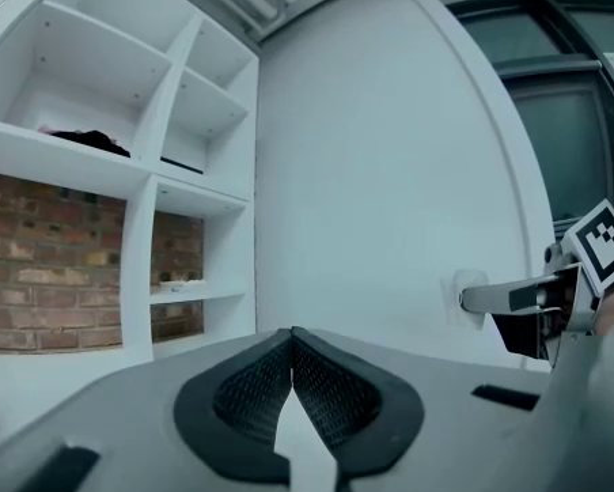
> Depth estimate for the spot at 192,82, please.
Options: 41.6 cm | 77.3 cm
41.6 cm
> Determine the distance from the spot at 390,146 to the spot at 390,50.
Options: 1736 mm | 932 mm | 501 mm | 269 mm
501 mm
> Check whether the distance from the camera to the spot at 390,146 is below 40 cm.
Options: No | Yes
No
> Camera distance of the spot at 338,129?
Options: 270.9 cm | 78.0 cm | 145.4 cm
78.0 cm
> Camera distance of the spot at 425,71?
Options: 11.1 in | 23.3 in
23.3 in
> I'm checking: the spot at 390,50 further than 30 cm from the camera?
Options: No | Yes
Yes
